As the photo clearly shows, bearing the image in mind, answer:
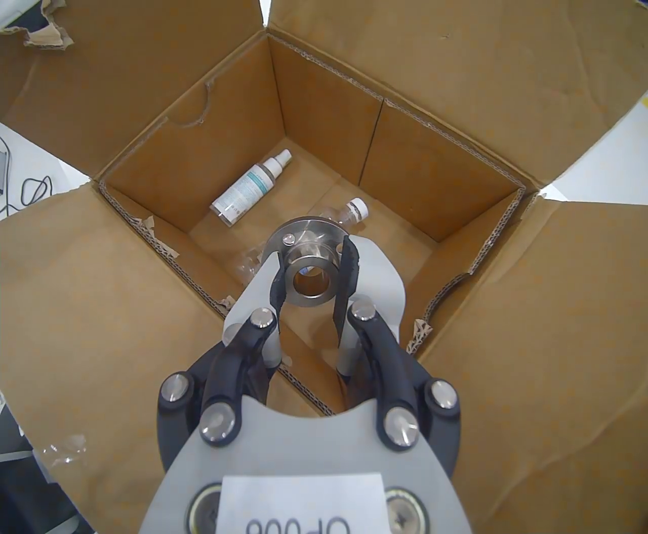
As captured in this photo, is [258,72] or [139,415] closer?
[139,415]

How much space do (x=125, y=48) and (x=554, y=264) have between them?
1.076 ft

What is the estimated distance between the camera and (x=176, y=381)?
0.068 metres

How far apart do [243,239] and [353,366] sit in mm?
293

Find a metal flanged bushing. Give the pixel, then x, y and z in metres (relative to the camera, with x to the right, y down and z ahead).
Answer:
(308, 241), at (-0.003, -0.009, 0.125)

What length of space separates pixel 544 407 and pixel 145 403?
8.28 inches

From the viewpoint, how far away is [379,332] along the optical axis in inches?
3.10

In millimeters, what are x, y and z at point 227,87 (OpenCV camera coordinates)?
(-90, -181, 249)

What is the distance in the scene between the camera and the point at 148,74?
0.611ft

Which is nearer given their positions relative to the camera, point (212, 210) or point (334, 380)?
point (334, 380)

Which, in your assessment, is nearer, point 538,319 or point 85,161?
point 538,319

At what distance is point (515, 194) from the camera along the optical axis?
18.6 centimetres

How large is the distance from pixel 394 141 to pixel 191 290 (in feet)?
0.769

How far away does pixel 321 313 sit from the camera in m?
0.320

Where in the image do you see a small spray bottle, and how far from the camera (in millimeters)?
[250, 187], 326 millimeters

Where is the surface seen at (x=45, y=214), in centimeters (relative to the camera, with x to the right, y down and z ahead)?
(-20.5, -3.5, 17.4)

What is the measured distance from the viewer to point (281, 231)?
0.420ft

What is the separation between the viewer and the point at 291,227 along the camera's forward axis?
12.7 centimetres

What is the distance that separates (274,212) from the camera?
0.354m
